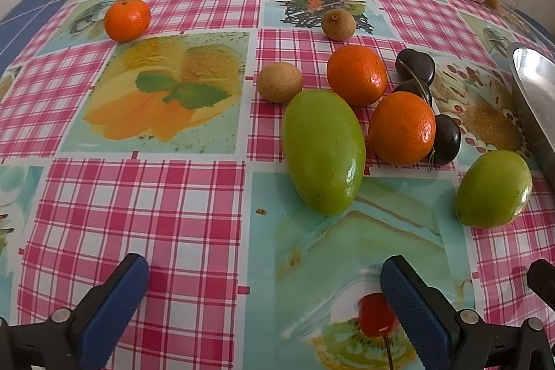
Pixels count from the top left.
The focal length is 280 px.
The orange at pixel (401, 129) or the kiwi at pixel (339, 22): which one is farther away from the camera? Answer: kiwi
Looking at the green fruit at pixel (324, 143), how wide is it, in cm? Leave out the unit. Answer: 3.3
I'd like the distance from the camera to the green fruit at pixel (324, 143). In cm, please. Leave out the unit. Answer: 10.4
